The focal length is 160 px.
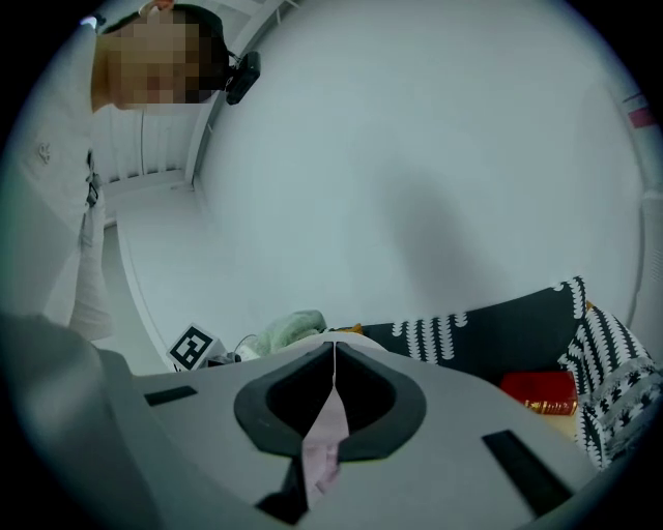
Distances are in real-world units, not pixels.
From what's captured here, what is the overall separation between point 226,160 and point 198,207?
85.2 cm

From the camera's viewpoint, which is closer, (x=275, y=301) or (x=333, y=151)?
(x=333, y=151)

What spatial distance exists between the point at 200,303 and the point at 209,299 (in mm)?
105

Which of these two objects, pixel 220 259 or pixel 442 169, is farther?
pixel 220 259

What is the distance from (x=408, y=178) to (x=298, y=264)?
69.8 cm

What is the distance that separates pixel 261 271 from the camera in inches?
45.39

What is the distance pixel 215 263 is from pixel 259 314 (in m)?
0.771

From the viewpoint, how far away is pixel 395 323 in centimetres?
66.4

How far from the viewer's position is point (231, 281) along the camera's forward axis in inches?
60.98

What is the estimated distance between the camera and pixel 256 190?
93.0 cm

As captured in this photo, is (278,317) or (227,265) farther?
(227,265)

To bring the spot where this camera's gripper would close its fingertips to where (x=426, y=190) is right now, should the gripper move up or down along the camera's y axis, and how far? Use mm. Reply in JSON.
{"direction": "up", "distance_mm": 302}

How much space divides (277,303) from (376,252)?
899mm

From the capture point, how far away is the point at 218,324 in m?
1.331

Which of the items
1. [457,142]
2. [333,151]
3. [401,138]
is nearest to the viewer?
[457,142]

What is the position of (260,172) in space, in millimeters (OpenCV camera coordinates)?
(-464, -592, 860)

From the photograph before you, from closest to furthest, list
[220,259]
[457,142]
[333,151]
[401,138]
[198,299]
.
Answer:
[457,142] < [401,138] < [333,151] < [198,299] < [220,259]

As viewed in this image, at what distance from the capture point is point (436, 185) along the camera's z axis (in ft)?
1.401

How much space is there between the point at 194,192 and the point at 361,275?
224.0cm

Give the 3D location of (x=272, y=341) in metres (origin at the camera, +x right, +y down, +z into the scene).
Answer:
(-0.320, 0.405, 0.752)

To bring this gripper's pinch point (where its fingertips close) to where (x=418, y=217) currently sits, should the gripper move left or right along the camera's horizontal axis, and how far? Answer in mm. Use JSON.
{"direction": "right", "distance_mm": 303}

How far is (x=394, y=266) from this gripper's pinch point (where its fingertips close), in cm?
55.4

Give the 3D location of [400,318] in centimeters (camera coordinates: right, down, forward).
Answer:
(30.1, 24.0, 65.0)

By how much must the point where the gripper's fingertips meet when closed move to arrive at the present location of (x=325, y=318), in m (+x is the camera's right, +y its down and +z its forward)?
(-0.039, 0.272, 0.815)

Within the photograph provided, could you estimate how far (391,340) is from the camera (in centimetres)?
64.0

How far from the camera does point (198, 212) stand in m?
1.477

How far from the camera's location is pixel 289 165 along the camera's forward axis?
2.381 ft
